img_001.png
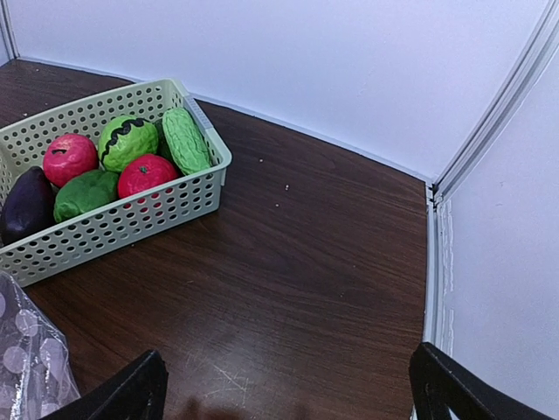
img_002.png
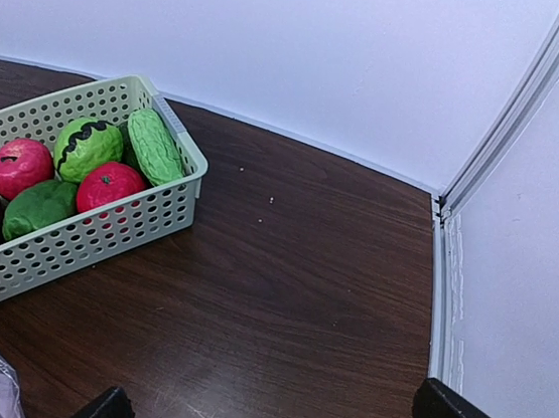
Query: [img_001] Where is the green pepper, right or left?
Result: left
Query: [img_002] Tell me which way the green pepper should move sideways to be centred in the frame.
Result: right
